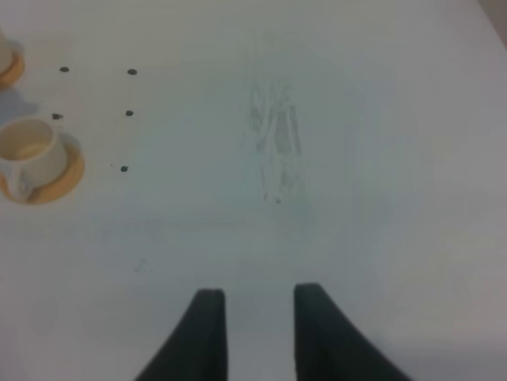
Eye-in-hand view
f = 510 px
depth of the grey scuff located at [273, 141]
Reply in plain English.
The camera is 48.0 centimetres from the grey scuff located at [273, 141].
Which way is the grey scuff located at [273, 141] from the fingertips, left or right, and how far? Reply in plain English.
My estimate is 3.4 centimetres right.
